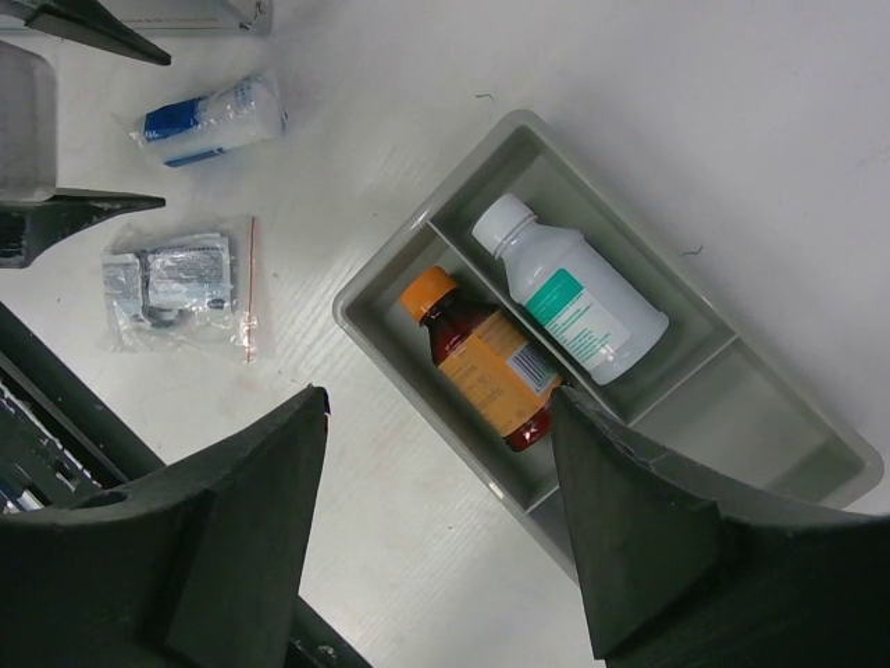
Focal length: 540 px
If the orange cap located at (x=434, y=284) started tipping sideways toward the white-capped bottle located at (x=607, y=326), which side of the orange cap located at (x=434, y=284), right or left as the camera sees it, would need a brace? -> right
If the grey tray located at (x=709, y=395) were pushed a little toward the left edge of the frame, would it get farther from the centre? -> no
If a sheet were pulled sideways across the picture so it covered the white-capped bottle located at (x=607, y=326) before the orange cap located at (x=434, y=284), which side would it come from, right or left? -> right
